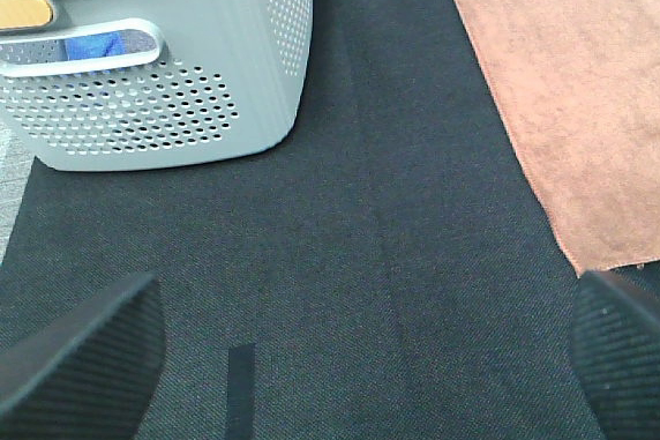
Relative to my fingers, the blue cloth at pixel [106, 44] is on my left.
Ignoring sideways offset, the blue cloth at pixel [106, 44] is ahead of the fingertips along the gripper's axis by 13.8 in.
